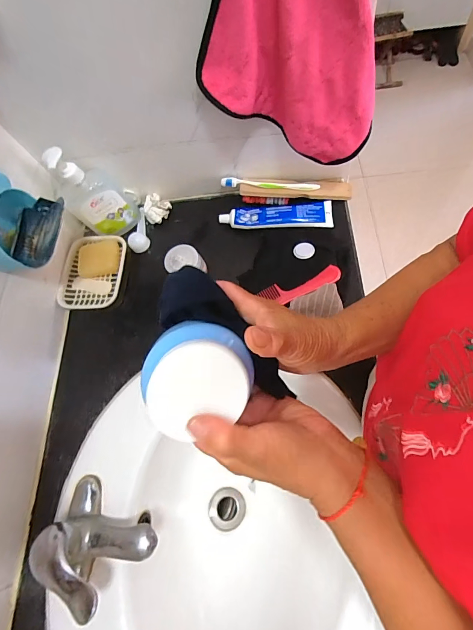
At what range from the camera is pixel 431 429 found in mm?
241

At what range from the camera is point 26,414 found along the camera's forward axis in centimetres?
59.2

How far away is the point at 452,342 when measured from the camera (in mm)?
243

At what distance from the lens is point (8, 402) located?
1.897 ft

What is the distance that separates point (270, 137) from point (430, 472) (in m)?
0.509

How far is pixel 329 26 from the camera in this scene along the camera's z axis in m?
0.336

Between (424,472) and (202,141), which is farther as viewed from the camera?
(202,141)

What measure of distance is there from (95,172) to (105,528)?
54.2 cm

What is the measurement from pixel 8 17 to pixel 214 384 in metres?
0.480

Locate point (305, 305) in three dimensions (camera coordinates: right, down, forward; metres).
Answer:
(0.110, -0.020, 0.521)

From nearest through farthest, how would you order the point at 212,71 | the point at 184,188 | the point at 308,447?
1. the point at 308,447
2. the point at 212,71
3. the point at 184,188

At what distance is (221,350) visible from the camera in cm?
25.8

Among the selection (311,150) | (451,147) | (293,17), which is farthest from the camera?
(451,147)

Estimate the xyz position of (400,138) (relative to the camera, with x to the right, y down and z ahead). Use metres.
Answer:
(0.875, -0.944, 1.623)

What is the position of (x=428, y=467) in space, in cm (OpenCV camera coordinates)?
(13.1, 9.9, 23.0)

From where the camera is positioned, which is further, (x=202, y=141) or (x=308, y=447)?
(x=202, y=141)

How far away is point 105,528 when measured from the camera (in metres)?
0.503

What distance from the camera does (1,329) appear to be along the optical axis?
57.8 cm

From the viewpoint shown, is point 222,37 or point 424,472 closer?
point 424,472

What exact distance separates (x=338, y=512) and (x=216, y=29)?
49.4cm

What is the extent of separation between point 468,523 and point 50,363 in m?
0.597

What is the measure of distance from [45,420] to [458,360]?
0.591 m

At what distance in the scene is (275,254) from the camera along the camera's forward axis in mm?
608
